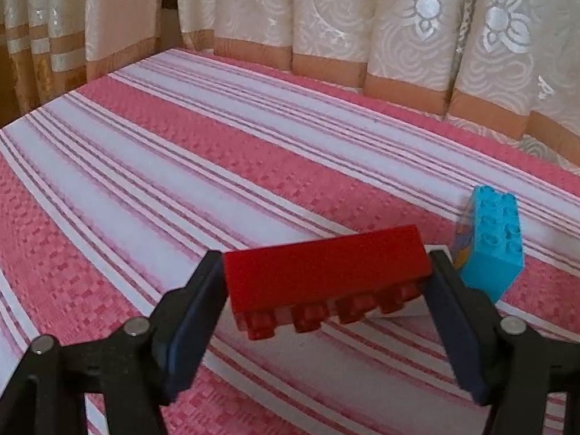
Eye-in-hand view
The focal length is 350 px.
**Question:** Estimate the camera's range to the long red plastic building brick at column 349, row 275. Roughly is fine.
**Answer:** approximately 10 centimetres

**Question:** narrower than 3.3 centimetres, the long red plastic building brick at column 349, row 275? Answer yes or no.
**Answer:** yes

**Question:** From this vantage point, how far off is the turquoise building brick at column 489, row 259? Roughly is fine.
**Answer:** approximately 16 centimetres

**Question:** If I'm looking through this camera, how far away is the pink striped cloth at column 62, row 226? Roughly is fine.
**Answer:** approximately 18 centimetres

